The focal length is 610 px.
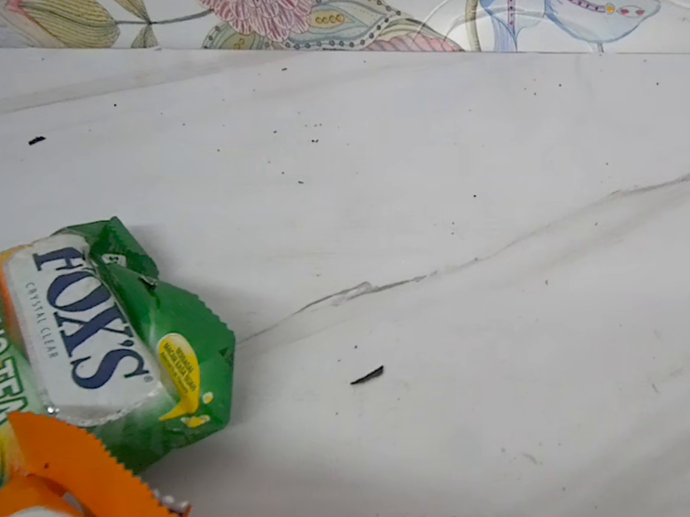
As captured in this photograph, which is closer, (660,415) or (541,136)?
(660,415)

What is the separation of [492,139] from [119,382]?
21.0 centimetres

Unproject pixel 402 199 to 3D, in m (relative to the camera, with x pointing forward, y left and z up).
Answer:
(0.306, -0.031, 0.027)

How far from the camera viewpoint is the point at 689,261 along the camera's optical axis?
0.798 feet

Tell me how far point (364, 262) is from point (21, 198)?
17.7cm

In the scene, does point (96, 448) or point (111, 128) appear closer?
point (96, 448)

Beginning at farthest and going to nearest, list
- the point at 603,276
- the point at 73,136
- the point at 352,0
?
1. the point at 352,0
2. the point at 73,136
3. the point at 603,276

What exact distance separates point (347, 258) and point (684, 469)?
0.530 feet

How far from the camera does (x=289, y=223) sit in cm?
30.6

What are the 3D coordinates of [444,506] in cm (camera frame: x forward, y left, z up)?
(19.2, -3.2, -7.3)

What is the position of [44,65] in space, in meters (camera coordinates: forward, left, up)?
(0.463, 0.180, 0.115)

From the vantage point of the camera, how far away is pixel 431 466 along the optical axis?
0.667 feet

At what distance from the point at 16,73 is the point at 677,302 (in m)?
0.421

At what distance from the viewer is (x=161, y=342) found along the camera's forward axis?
23.6 centimetres

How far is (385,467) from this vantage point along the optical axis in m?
0.207

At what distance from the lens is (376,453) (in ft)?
0.693

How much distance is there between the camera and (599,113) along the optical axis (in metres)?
0.337

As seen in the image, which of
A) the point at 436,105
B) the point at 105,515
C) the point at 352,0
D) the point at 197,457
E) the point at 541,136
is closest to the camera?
the point at 105,515

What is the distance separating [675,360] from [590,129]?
0.518 ft

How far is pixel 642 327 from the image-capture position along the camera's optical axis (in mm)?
223

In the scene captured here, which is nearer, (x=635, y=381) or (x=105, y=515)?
(x=105, y=515)

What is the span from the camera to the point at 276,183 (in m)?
0.332

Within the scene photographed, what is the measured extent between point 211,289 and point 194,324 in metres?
0.050
